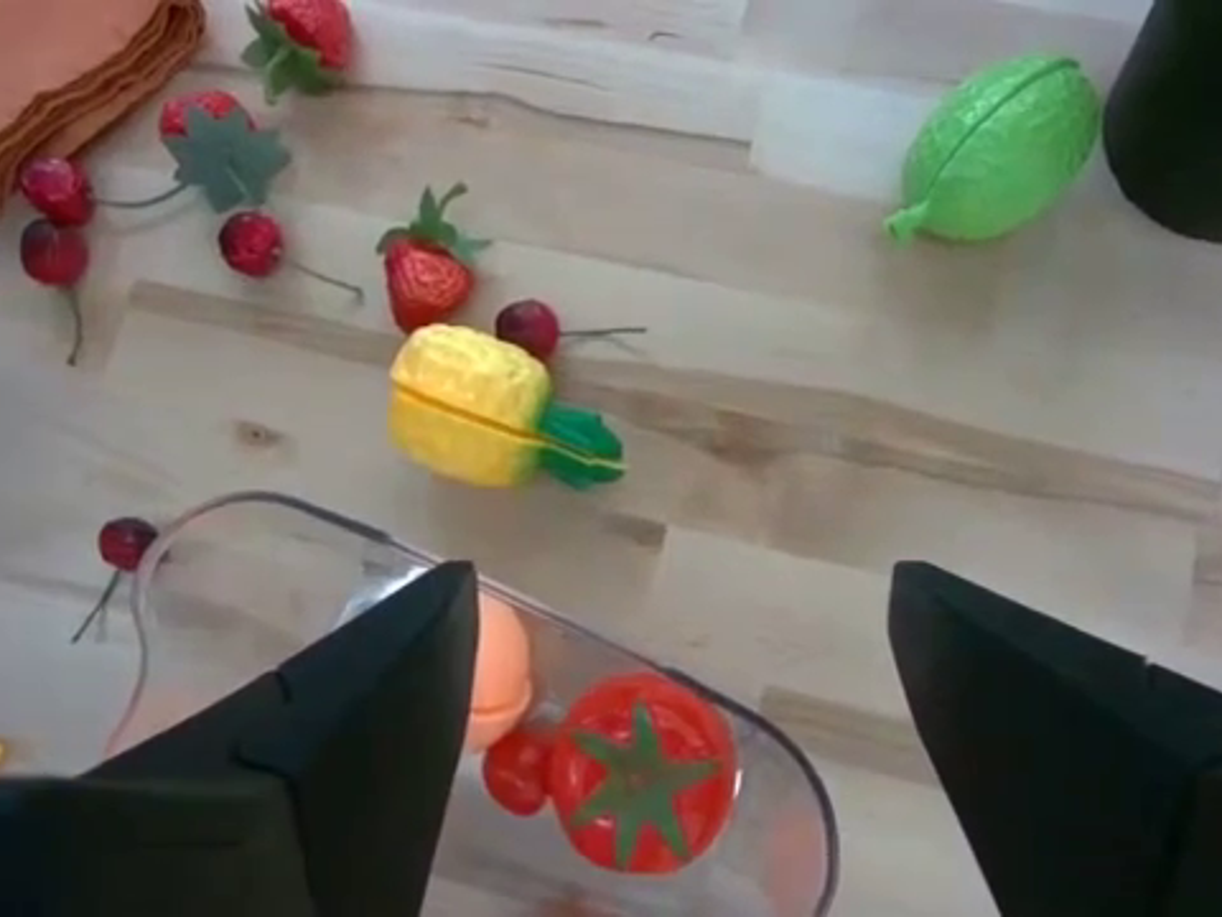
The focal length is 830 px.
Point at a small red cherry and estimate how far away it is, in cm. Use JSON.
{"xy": [250, 238], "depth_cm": 29.9}
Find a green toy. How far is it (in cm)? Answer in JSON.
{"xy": [1001, 149], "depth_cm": 25.3}
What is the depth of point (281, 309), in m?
0.311
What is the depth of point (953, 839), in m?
0.263
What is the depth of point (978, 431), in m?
0.283
